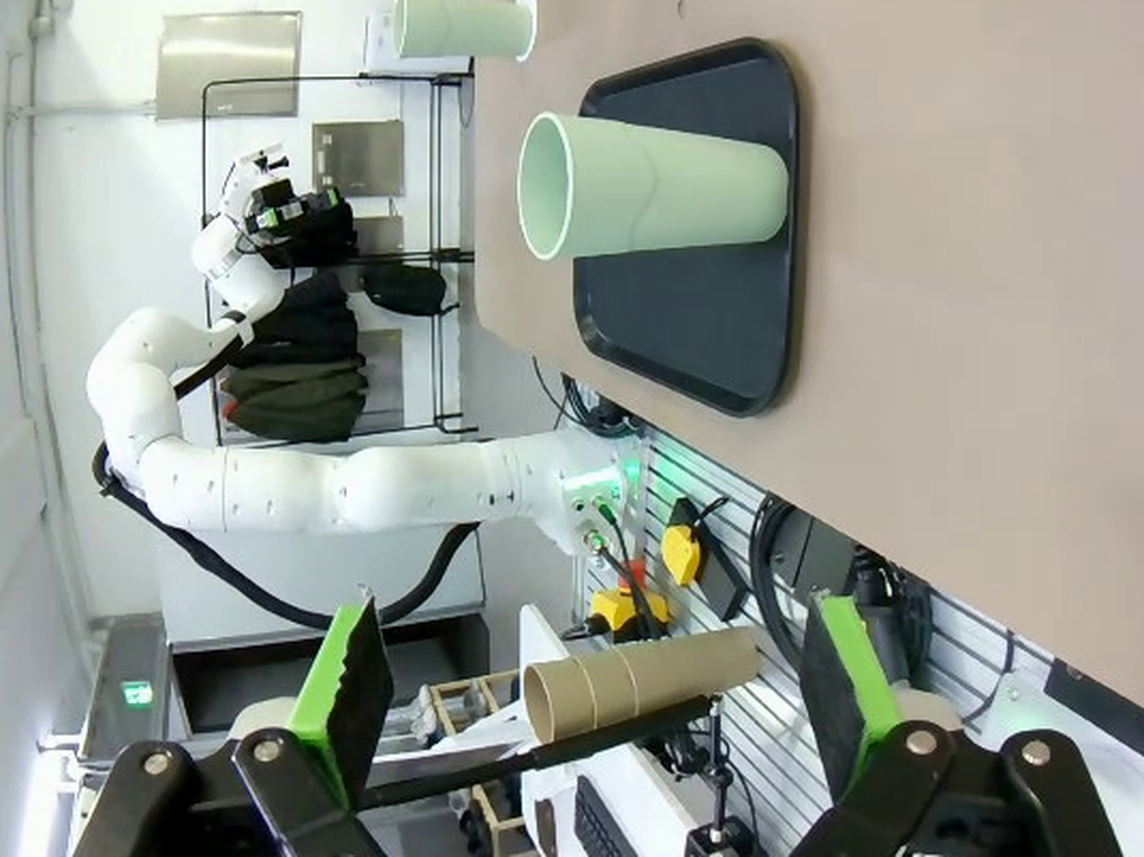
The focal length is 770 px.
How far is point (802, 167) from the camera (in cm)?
45.9
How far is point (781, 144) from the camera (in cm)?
47.1
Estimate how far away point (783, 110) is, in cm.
46.4
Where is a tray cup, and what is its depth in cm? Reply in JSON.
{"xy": [657, 187], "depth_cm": 42.6}
